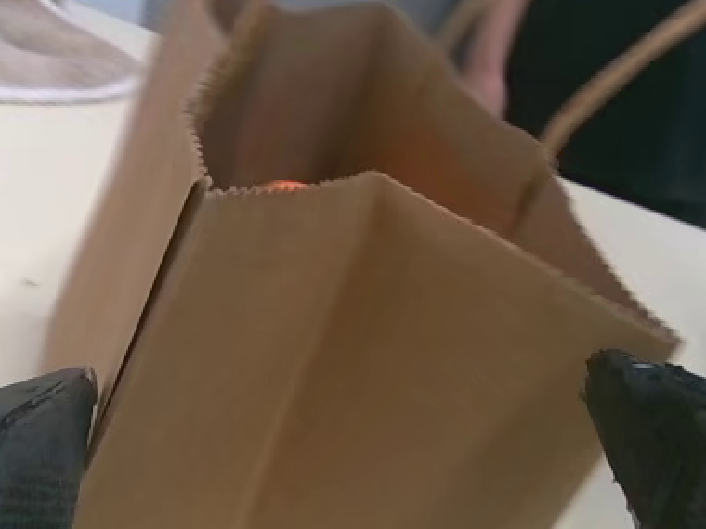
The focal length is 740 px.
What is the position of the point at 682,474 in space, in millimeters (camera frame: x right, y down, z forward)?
(36, 23, 80)

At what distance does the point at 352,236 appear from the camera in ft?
0.470

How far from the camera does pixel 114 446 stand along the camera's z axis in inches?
4.21

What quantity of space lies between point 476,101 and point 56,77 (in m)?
0.401

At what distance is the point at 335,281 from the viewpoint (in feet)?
0.484

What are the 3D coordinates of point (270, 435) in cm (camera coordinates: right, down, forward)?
(-2.0, 4.0, 16.9)

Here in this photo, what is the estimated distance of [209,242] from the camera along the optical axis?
0.099 m

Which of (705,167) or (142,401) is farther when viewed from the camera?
(705,167)

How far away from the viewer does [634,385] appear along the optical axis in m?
0.093

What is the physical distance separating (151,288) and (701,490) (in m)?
0.072

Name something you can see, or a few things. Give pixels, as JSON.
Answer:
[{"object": "person", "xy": [693, 106]}]

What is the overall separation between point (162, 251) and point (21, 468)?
0.039 meters

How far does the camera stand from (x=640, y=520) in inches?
3.56

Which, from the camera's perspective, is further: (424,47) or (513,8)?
(513,8)

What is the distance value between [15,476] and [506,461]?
0.082m

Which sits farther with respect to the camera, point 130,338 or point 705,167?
point 705,167

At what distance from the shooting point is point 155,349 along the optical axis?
0.104 meters

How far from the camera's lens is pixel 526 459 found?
0.120 metres
